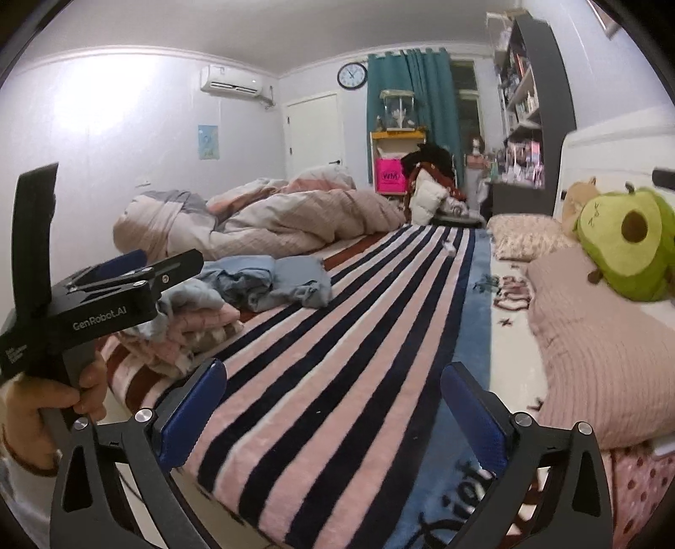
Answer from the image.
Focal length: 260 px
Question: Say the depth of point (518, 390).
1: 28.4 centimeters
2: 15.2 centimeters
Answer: 1

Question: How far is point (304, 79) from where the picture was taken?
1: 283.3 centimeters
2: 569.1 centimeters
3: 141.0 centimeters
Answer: 1

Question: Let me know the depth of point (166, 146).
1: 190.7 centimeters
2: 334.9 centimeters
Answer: 1

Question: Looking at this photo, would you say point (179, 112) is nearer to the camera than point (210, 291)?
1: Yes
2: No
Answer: 2

